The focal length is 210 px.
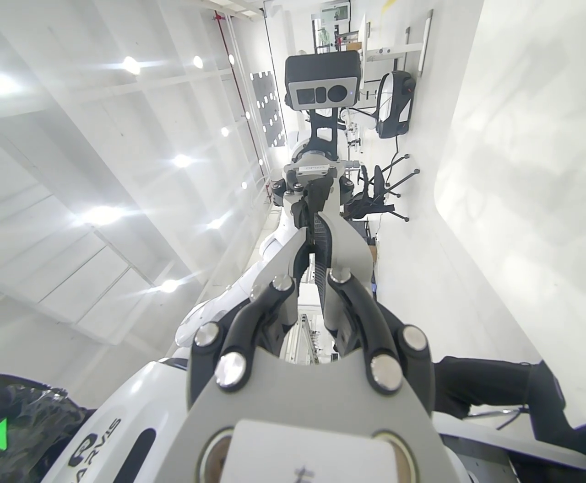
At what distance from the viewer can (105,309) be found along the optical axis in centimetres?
375.8

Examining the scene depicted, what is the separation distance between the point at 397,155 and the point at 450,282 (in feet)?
6.47

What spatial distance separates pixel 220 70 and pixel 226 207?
389.3 centimetres

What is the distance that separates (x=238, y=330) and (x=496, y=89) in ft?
1.14

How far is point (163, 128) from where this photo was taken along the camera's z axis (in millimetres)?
4380

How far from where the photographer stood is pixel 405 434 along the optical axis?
0.156 ft

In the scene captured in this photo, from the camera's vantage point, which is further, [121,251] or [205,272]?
[205,272]

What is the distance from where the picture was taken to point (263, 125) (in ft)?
22.67

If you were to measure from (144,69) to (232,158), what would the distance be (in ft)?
8.29

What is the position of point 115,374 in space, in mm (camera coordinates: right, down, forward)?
(-3610, 2756, 3763)

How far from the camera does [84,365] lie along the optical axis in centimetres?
345.0

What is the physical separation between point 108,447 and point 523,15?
0.72 metres

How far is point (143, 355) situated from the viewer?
13.710 ft

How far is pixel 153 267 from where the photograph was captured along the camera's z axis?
14.670 ft

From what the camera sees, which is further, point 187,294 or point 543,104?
point 187,294

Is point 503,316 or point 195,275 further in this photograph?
point 195,275

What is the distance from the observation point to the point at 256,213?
22.610 ft

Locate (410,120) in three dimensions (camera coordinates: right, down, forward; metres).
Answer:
(1.194, -1.269, 2.434)

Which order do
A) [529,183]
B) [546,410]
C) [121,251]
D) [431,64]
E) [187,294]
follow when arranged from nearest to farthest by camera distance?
[529,183], [546,410], [431,64], [121,251], [187,294]

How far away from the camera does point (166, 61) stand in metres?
4.47

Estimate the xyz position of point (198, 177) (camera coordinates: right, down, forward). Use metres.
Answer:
(-2.822, -1.220, 5.081)

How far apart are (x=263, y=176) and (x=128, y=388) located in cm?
761.1

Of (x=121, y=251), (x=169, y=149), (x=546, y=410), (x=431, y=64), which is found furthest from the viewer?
(x=169, y=149)
